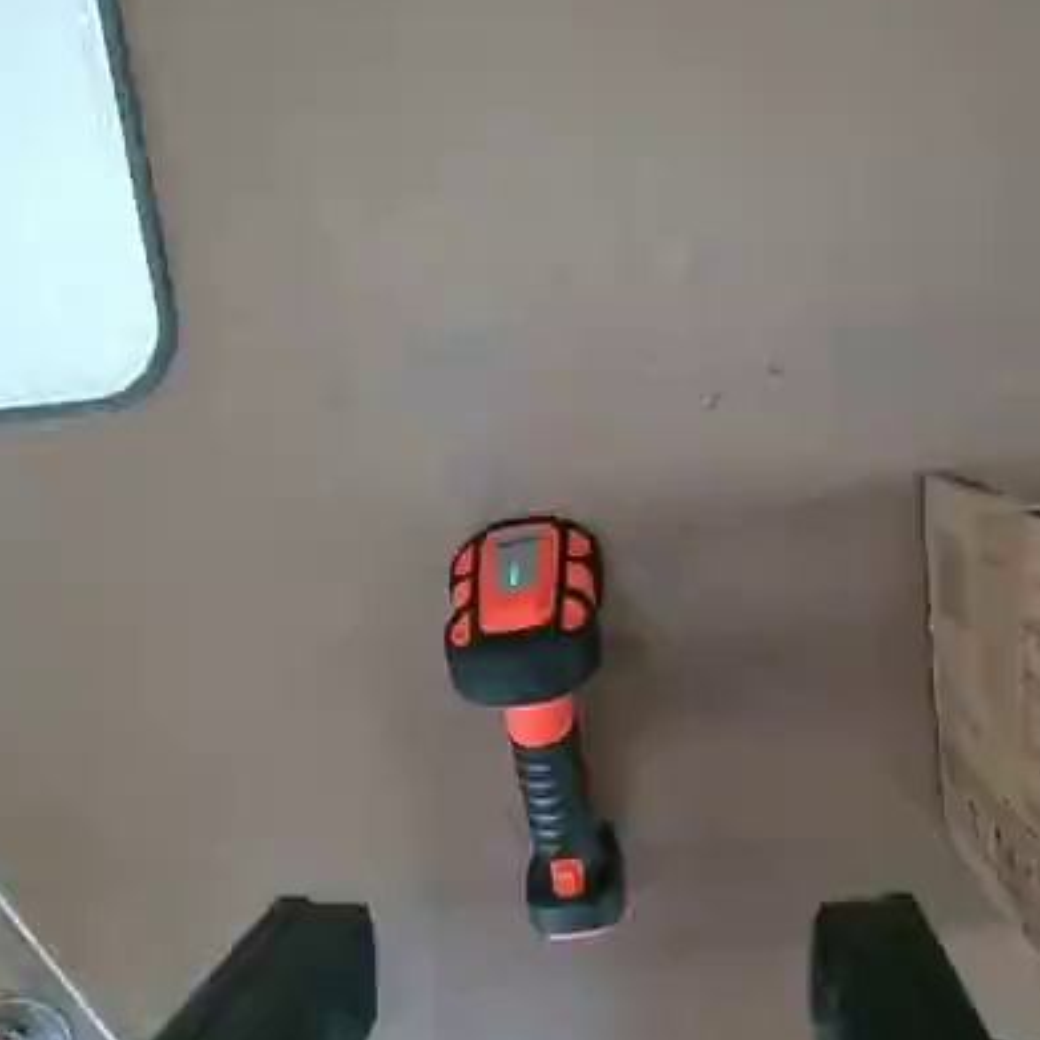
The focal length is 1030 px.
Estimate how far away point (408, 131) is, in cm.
47.8
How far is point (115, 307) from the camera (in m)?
0.49
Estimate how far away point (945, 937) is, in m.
0.58
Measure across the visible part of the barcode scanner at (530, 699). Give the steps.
Actual size: about 20.8 cm
Opposite edges: (518, 520), (546, 934)
Size in the image = sqrt((546 - 518)^2 + (934 - 520)^2) = 415 px
